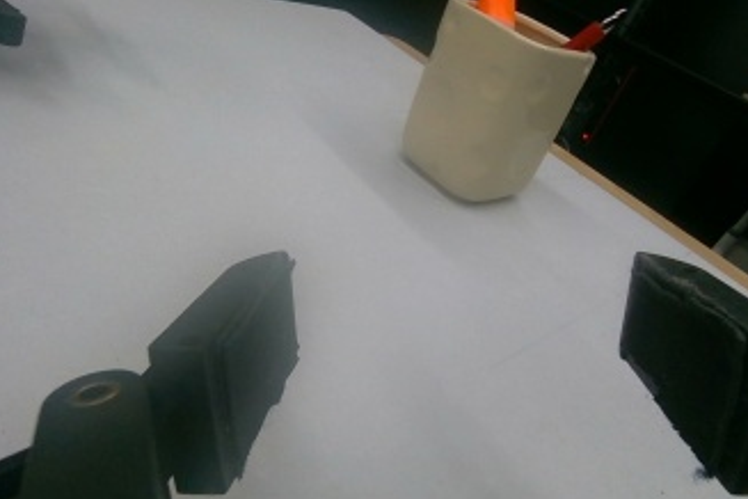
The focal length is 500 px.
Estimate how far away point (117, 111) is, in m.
0.276
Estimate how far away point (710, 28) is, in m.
1.450
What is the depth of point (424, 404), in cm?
19.0
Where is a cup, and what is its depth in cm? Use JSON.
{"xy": [504, 81], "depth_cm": 28.1}
